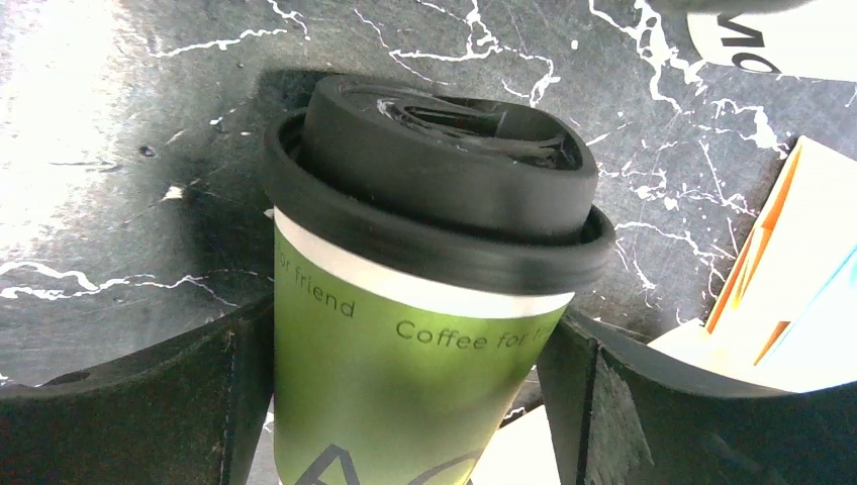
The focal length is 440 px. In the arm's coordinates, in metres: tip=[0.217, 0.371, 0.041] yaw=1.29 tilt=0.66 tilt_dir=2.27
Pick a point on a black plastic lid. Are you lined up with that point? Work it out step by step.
Black plastic lid: at (468, 260)
Where the gripper would land if it went straight down: (406, 298)
Gap right in the image ≈ -0.012 m, after correcting for the viewing angle (in raw pixels, the point is right of the landing spot)
Gap up in the image ≈ 0.039 m
Image right, in the arm's axes = (cos(yaw), sin(yaw)) = (cos(1.29), sin(1.29)) = (0.277, 0.961)
Image up, in the arm's axes = (-sin(yaw), cos(yaw)) = (-0.961, 0.277)
Move = gap right · image right + gap up · image up = -0.012 · (0.277, 0.961) + 0.039 · (-0.961, 0.277) = (-0.041, -0.001) m
New position = tip + move = (0.217, 0.371) + (-0.041, -0.001) = (0.176, 0.370) m
Distance to move = √((-0.041)² + (-0.001)²) = 0.041 m
Lined up (within 0.02 m)? 0.041 ≥ 0.02, so no
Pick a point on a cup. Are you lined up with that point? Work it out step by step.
Cup: at (439, 258)
Where the gripper would land if it went straight down: (406, 298)
Gap right in the image ≈ -0.018 m, after correcting for the viewing angle (in raw pixels, the point is right of the landing spot)
Gap up in the image ≈ 0.040 m
Image right, in the arm's axes = (cos(yaw), sin(yaw)) = (cos(1.29), sin(1.29)) = (0.277, 0.961)
Image up, in the arm's axes = (-sin(yaw), cos(yaw)) = (-0.961, 0.277)
Move = gap right · image right + gap up · image up = -0.018 · (0.277, 0.961) + 0.040 · (-0.961, 0.277) = (-0.043, -0.006) m
New position = tip + move = (0.217, 0.371) + (-0.043, -0.006) = (0.174, 0.365) m
Distance to move = √((-0.043)² + (-0.006)²) = 0.043 m
Lined up (within 0.02 m)? 0.043 ≥ 0.02, so no
